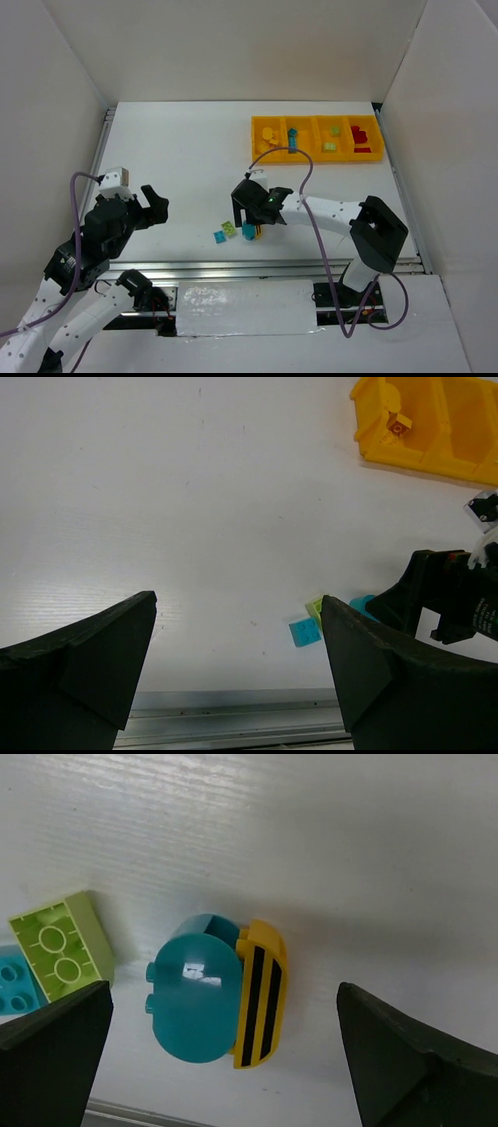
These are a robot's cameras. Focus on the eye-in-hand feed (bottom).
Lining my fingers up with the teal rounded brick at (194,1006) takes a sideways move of 1.3 cm left.
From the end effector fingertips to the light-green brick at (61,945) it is 8.4 cm.
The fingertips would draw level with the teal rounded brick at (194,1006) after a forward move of 0.9 cm.
